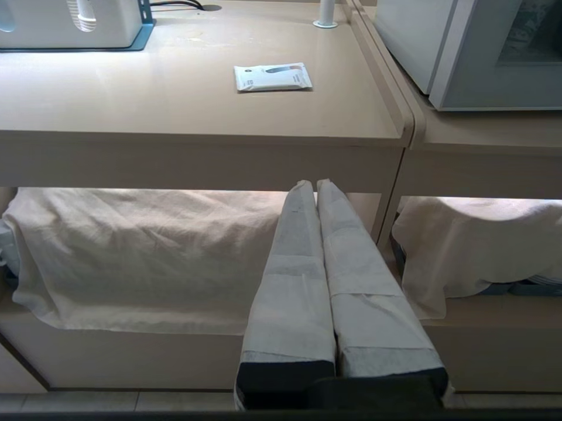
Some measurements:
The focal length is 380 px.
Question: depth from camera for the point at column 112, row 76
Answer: Roughly 65cm

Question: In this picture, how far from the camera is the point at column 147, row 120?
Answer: Roughly 54cm

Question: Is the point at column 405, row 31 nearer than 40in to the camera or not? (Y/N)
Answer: Y

